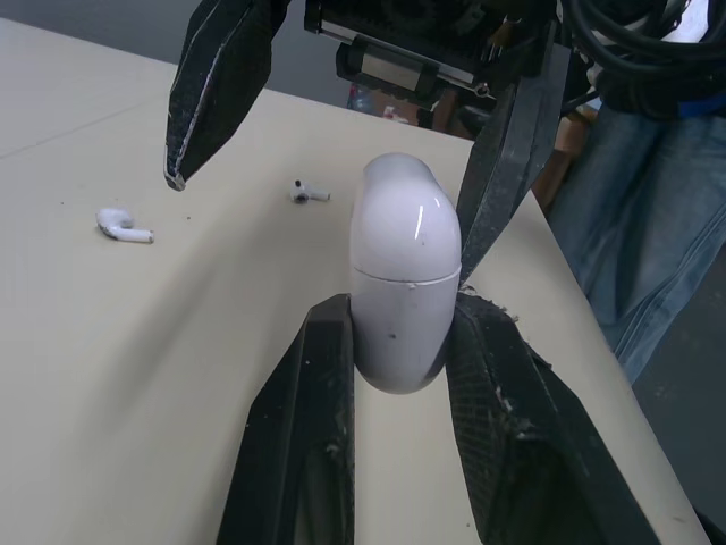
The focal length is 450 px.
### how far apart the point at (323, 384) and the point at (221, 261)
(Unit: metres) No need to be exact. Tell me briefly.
Looks like 0.18 metres.

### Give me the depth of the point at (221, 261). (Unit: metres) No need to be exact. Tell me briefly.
Maybe 0.23 metres.

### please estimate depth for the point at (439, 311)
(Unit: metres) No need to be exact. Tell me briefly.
0.08 metres, roughly.

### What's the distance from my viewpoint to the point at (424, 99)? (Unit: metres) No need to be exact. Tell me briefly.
Around 0.15 metres.

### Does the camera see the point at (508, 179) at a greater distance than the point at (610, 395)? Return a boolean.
false

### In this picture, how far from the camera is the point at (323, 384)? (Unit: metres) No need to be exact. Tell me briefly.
Looks like 0.07 metres.

